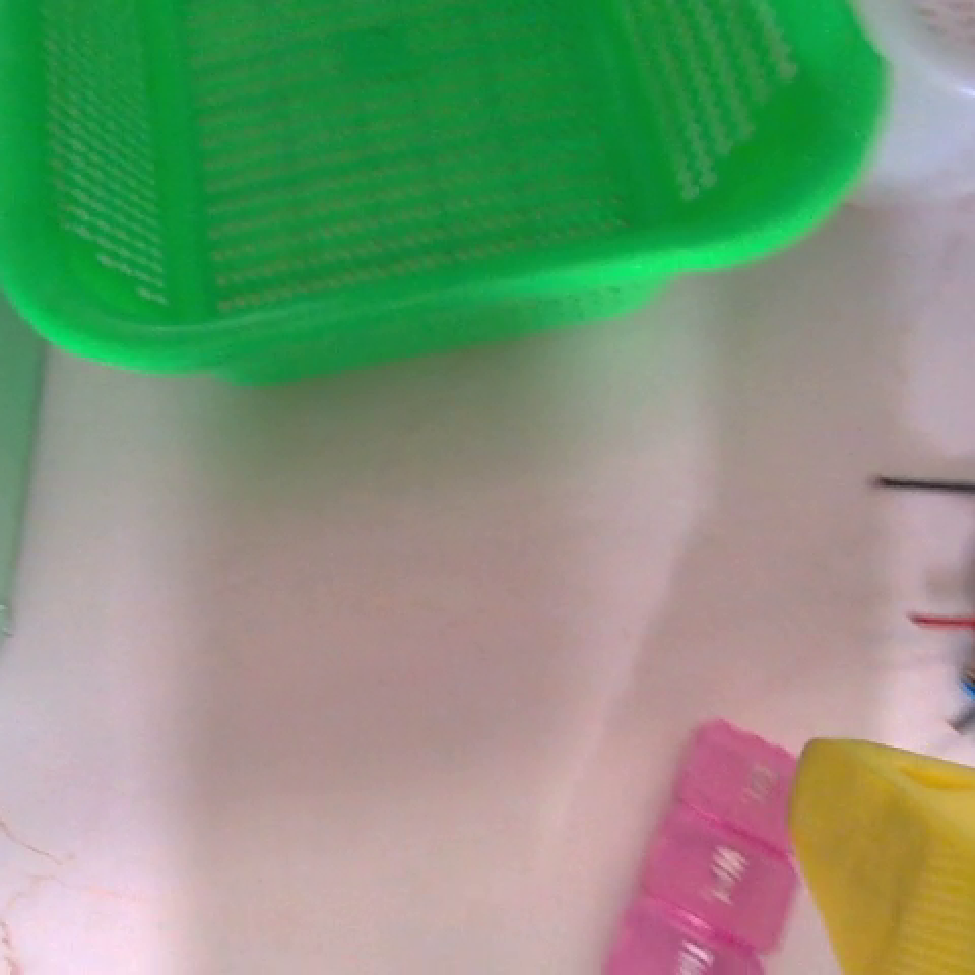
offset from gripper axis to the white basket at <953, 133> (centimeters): 17.2 to the right, 6.5 up
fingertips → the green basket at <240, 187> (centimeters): 30.4
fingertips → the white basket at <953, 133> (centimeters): 26.8
